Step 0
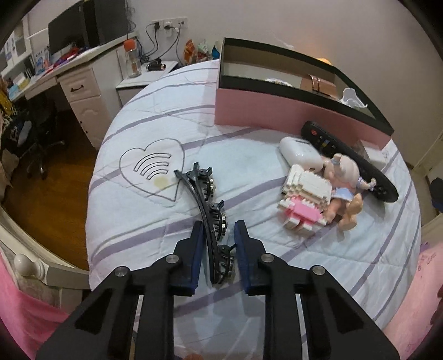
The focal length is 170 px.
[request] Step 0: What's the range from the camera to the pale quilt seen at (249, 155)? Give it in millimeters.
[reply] 160 millimetres
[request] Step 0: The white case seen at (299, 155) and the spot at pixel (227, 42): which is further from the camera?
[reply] The spot at pixel (227, 42)
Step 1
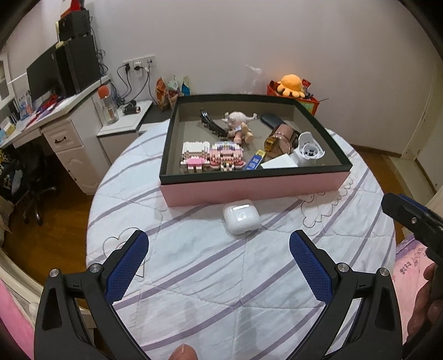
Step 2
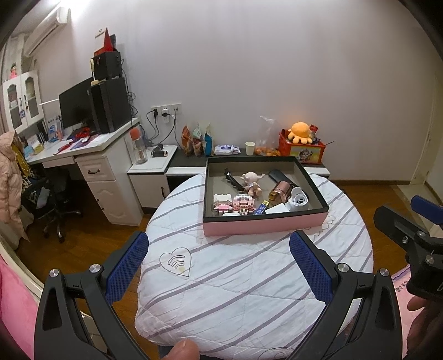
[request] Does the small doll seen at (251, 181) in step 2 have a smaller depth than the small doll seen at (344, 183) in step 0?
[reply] No
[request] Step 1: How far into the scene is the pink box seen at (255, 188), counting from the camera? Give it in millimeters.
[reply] 213 millimetres
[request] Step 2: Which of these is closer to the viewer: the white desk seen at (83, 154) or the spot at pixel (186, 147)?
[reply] The white desk seen at (83, 154)
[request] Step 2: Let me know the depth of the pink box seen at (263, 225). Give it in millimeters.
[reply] 339 millimetres
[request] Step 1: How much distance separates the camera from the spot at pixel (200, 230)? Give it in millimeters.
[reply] 202 millimetres
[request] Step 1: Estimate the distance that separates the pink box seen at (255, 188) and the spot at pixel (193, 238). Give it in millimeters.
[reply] 98 millimetres
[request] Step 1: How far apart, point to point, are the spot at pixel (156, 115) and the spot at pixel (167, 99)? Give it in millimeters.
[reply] 127 millimetres
